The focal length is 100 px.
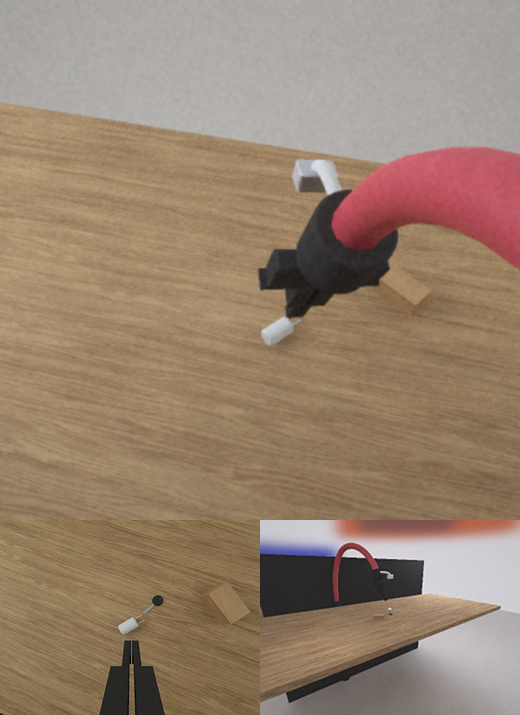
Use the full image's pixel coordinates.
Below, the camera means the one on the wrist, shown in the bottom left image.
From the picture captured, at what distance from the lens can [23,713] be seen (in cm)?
28.6

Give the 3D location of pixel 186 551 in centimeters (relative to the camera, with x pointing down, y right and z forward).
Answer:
(-14.3, 12.4, 22.7)

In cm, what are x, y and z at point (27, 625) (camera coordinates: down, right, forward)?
(2.0, -27.3, 27.5)

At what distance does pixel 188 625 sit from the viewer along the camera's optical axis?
231mm

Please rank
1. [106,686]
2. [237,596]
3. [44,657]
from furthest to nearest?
[44,657] → [237,596] → [106,686]

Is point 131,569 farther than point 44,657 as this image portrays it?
No

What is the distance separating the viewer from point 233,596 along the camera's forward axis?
191 mm

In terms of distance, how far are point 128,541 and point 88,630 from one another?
23.2 centimetres

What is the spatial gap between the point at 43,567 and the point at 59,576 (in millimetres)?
51

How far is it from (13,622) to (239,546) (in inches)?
22.33

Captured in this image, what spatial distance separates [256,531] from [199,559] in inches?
4.68

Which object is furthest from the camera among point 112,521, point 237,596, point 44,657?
point 44,657

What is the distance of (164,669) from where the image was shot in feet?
0.789

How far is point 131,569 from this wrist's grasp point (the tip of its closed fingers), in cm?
17.3

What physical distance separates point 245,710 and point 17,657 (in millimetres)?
566

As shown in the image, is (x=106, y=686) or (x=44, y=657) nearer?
(x=106, y=686)

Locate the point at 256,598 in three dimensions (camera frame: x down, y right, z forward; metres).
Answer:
(-0.039, 0.261, 0.215)

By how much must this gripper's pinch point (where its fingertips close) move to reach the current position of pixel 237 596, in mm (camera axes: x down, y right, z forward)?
(-81, 195, 28)

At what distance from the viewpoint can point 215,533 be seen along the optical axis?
0.720 ft

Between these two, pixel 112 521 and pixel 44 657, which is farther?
pixel 44 657

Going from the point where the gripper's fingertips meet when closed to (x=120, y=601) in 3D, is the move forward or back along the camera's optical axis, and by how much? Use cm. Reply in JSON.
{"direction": "forward", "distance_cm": 8.4}

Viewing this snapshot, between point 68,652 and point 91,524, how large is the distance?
318 millimetres

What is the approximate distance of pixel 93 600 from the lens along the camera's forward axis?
253 millimetres

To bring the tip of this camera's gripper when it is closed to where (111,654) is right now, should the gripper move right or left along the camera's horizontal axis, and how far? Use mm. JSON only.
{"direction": "left", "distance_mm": 48}

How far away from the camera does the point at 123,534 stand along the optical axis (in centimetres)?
24.0

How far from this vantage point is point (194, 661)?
0.763 feet

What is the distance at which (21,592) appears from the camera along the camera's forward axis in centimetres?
27.4
